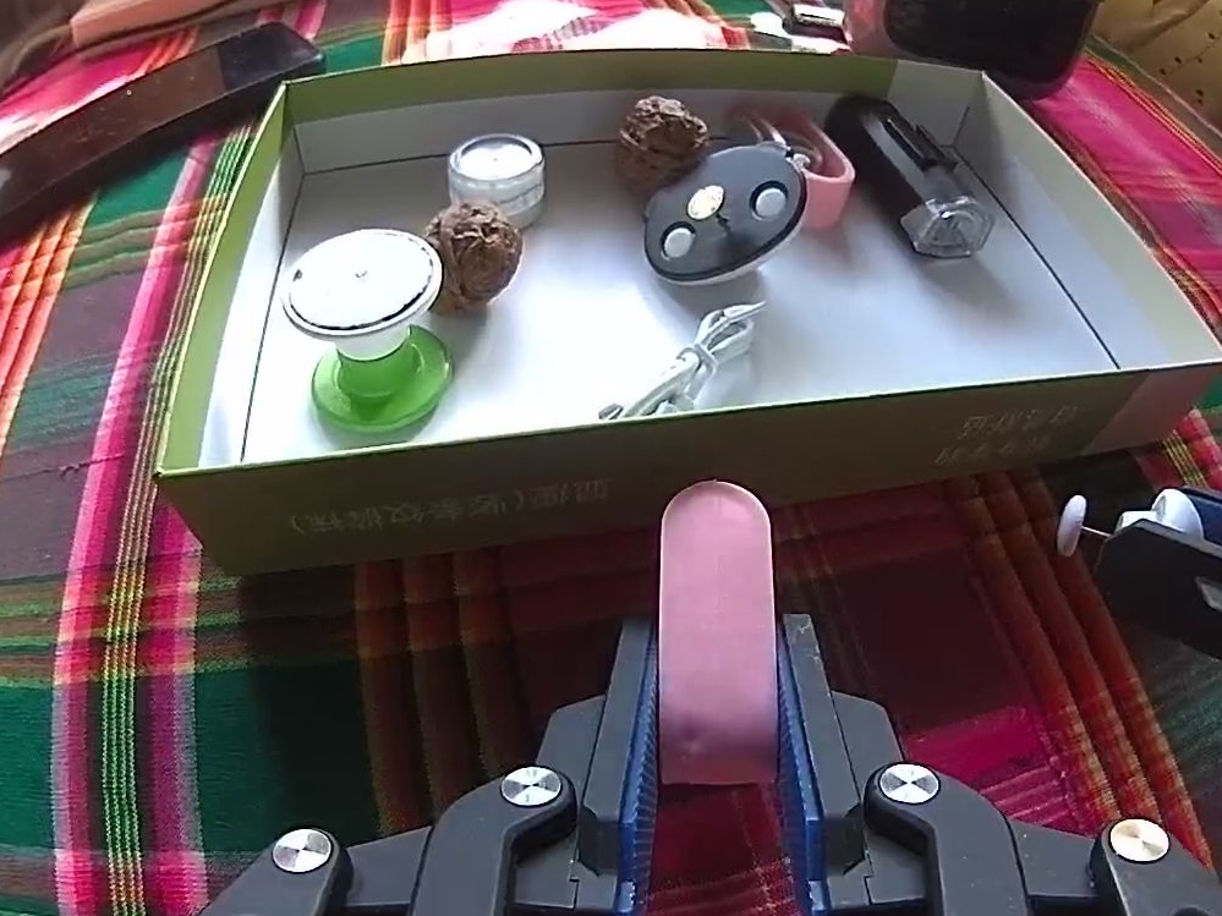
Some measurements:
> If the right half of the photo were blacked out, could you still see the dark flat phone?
yes
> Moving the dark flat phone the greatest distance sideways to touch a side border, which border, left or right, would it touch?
right
